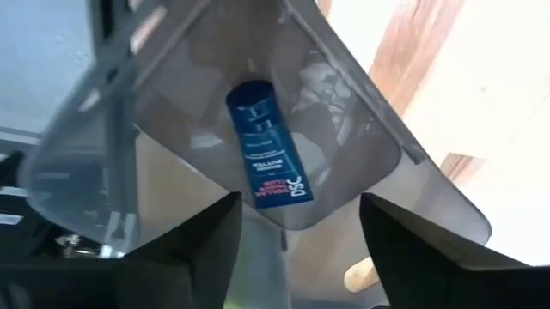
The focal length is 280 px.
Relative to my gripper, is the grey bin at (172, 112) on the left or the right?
left
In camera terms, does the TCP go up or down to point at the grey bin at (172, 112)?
up
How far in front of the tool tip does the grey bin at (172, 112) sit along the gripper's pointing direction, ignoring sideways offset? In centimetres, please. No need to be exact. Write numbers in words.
nine centimetres
